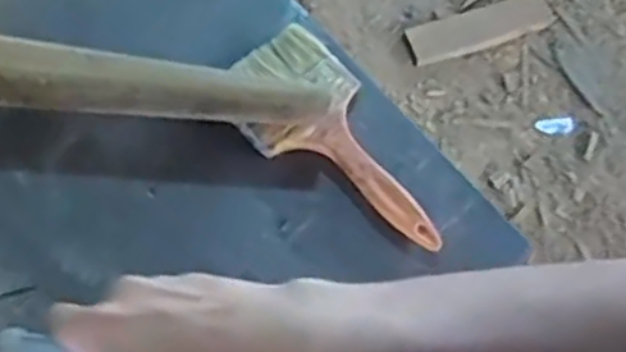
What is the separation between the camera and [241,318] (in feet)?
1.25

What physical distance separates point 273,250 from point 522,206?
95.9cm

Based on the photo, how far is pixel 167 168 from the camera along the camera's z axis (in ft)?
1.83

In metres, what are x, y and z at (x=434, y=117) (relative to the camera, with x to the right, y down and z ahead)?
(0.219, -0.107, 1.491)

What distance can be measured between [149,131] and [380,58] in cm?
100.3

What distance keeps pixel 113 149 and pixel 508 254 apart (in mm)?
279

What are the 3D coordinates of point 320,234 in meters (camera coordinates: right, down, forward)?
(0.005, 0.040, 0.552)

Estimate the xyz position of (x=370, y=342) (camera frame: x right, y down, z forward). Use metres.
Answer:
(0.026, 0.076, 0.376)

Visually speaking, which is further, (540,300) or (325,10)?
(325,10)

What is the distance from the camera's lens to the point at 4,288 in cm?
50.9

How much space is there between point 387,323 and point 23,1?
15.84 inches

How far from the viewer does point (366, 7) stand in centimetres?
155.8

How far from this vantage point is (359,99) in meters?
0.59

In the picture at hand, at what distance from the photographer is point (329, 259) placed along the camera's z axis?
544 millimetres

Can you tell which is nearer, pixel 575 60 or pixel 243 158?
pixel 243 158

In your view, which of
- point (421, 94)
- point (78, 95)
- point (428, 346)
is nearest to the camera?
point (428, 346)

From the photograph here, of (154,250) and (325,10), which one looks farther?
(325,10)

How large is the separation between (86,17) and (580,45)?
119.0cm

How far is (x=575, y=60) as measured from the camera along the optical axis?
1.57m

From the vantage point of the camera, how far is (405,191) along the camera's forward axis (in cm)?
56.7

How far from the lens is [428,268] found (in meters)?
0.55

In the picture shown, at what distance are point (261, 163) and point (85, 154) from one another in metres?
0.12

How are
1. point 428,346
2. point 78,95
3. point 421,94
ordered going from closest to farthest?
point 428,346
point 78,95
point 421,94
